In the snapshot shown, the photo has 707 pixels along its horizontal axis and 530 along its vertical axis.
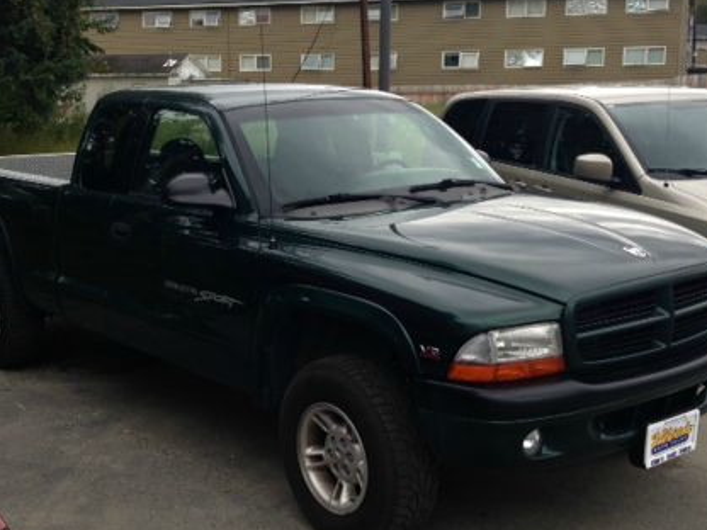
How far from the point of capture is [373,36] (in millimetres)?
46938

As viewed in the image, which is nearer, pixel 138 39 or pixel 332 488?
pixel 332 488

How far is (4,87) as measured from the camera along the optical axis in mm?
17650

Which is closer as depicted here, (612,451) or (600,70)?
(612,451)

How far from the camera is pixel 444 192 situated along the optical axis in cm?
457

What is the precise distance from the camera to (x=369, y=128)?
4.82m

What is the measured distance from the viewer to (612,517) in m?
4.06

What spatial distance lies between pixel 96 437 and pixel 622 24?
1630 inches

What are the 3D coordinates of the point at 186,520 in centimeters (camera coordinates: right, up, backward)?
(-71, -108, -403)

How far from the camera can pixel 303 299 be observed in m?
3.79

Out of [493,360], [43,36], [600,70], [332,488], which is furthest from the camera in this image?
[600,70]

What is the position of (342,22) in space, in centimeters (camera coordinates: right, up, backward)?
(-54, 1175, -4620)

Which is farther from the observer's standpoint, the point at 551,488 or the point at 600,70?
the point at 600,70

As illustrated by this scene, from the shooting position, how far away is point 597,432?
3.50 metres

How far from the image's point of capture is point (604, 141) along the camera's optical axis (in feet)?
23.0

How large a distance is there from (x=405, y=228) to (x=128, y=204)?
1649 millimetres

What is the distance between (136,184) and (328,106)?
42.0 inches

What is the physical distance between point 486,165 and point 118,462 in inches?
95.7

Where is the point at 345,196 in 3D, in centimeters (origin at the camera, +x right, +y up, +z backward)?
(-4, 31, -435)

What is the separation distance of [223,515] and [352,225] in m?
1.35

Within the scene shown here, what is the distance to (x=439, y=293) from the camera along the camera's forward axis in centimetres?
341

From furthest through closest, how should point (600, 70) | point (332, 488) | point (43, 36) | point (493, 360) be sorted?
point (600, 70)
point (43, 36)
point (332, 488)
point (493, 360)

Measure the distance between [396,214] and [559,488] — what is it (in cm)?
144
